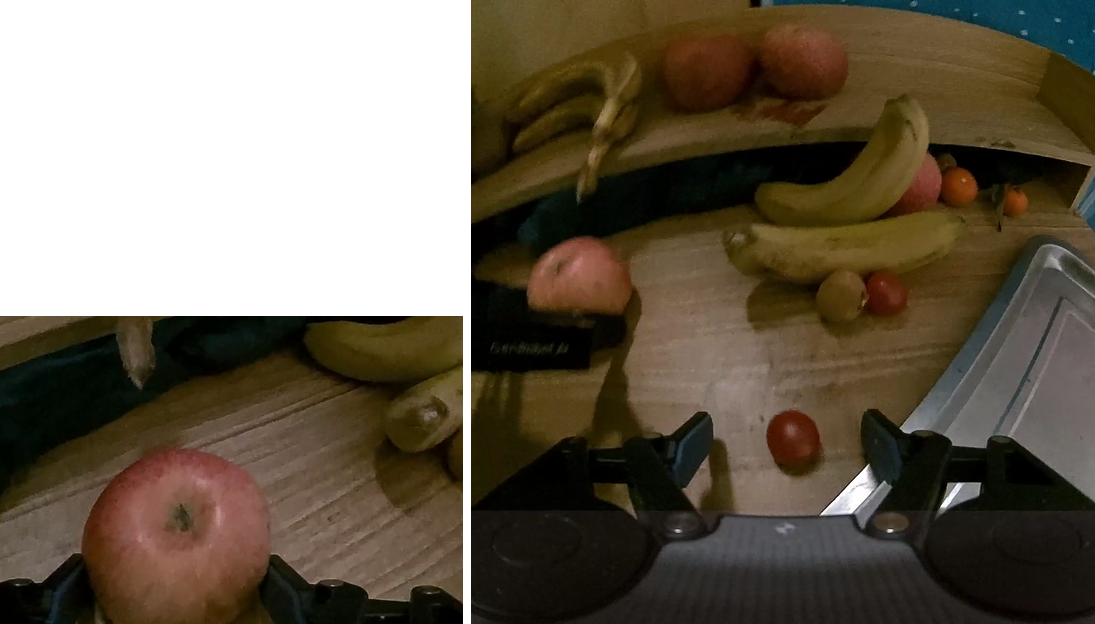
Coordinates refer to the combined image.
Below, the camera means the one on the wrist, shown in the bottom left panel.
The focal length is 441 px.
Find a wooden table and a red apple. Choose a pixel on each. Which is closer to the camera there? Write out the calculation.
Wooden table: at (317, 488), depth ~ 19.2 cm
Red apple: at (176, 544), depth ~ 12.1 cm
Compare the depths: 12.1 < 19.2
Closer to the camera: red apple
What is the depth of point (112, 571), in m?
0.122
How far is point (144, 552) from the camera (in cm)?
12.0
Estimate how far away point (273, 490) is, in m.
0.192
